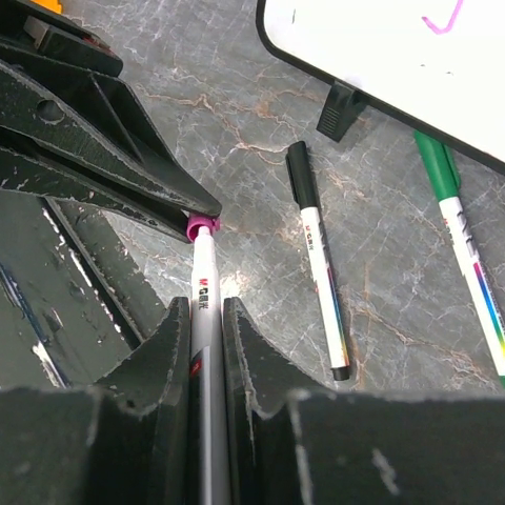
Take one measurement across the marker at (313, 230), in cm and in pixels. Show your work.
True size ≈ 13.9 cm
Edge pixels: (294, 144), (346, 378)
Apparent size = √((346 − 294)² + (378 − 144)²) = 240 px
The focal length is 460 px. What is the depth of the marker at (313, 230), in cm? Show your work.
Distance from the camera = focal length × true size ÷ apparent size = 460 × 13.9 ÷ 240 = 26.6 cm
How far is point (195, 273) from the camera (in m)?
0.163
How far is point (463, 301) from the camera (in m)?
0.238
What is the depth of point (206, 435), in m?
0.094
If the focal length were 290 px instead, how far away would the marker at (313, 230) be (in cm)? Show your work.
Distance from the camera = focal length × true size ÷ apparent size = 290 × 13.9 ÷ 240 = 16.8 cm
